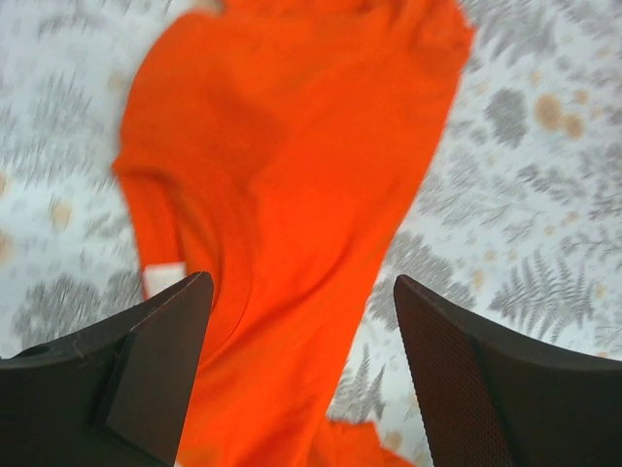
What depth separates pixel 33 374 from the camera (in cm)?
5.3

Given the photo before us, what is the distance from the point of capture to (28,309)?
0.25 metres

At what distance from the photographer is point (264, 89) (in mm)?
271

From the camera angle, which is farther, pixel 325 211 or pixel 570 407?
pixel 325 211

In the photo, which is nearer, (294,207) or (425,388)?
(425,388)

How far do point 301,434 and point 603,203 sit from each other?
429 mm

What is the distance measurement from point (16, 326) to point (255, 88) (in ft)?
0.74

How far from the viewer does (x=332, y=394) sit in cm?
29.3

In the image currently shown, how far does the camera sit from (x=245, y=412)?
269mm

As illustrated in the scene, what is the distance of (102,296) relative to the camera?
0.860ft

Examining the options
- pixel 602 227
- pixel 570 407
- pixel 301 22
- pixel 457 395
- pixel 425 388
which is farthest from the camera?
pixel 602 227

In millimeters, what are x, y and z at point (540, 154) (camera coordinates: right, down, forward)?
(256, -89, 407)

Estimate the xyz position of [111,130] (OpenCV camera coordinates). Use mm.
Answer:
(-134, -74, 265)

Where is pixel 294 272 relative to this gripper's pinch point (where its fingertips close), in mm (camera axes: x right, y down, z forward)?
(-5, 7, 121)

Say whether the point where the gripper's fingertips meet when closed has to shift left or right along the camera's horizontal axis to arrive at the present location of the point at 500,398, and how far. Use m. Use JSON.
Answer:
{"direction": "right", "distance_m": 0.037}

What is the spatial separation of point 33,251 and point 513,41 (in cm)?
47.5

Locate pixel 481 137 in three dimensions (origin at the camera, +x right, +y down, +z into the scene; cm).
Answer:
(17.8, -9.9, 37.8)

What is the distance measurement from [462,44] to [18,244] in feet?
1.28

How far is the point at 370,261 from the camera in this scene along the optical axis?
1.010 ft

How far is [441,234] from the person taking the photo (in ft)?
1.18

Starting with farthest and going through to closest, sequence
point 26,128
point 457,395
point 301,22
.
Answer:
point 301,22 → point 26,128 → point 457,395

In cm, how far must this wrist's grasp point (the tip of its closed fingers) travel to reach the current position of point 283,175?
13.8

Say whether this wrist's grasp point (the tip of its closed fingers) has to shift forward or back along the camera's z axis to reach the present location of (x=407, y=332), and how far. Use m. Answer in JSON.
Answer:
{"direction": "back", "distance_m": 0.020}

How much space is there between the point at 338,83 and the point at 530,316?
313 mm

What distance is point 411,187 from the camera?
33.2cm

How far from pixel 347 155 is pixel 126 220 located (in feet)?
0.56

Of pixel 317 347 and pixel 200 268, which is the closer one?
pixel 200 268
